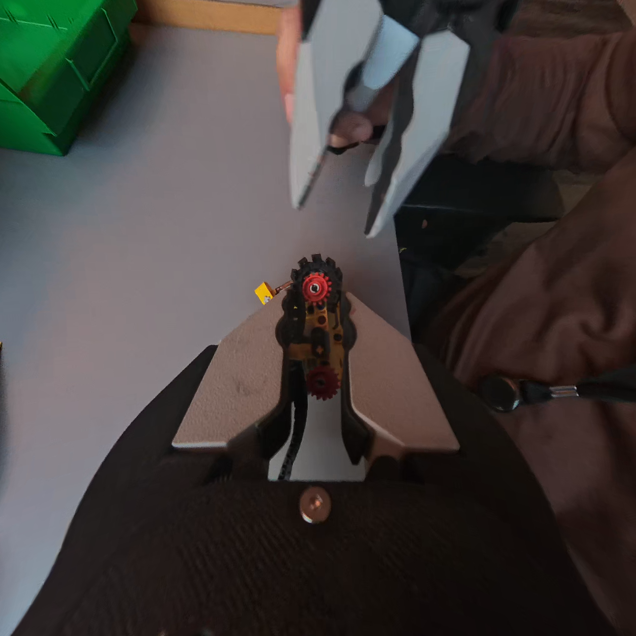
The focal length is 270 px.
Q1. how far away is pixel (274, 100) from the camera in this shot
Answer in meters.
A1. ~0.296 meters

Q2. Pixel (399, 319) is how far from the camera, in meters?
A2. ~0.219 meters

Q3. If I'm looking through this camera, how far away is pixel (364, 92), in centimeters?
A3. ~15.9 centimeters

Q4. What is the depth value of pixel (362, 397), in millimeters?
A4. ~75 millimeters

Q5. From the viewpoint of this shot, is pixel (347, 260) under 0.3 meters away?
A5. Yes

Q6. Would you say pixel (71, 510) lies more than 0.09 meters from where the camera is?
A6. Yes

